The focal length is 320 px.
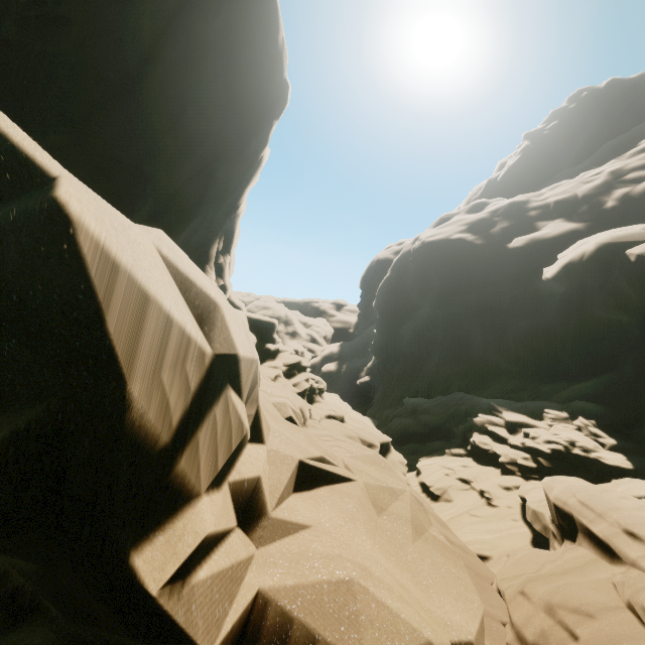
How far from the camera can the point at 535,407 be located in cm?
2084

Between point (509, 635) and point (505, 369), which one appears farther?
point (505, 369)

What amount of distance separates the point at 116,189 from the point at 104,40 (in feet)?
19.0

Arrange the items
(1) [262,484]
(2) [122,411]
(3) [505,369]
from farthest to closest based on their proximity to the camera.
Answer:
(3) [505,369] > (1) [262,484] > (2) [122,411]

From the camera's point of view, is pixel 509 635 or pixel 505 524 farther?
pixel 505 524

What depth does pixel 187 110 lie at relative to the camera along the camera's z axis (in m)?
16.0

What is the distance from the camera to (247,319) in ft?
39.6

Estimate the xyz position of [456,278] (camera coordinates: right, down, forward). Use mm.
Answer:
(16110, -5289, 38906)

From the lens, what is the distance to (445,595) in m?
2.88

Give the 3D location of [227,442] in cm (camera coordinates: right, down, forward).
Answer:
(-56, 71, 190)

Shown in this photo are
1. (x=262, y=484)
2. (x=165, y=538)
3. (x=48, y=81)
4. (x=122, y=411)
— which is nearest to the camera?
(x=122, y=411)

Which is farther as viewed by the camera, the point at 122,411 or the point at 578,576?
the point at 578,576

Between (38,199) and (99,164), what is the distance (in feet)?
58.5

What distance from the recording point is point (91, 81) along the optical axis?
43.9 feet

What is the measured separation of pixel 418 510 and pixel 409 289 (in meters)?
48.5

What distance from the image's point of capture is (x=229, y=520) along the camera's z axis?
2.03 m

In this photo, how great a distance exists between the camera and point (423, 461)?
66.7ft

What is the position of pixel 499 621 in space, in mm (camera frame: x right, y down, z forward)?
(2922, 4937, 5328)

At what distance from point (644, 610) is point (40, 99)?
2452cm

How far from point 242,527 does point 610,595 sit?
34.3 ft

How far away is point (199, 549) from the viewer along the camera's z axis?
61.1 inches

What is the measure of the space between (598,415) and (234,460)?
23286 mm

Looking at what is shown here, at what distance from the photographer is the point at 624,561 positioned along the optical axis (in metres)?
8.33
